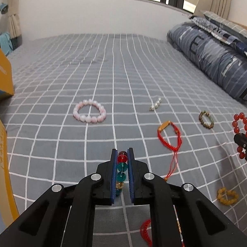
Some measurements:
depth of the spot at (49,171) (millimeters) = 158
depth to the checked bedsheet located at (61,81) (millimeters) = 364
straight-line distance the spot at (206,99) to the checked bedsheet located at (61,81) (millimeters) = 508
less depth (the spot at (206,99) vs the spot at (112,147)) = spot at (112,147)
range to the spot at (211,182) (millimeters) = 169
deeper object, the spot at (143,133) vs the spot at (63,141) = spot at (143,133)
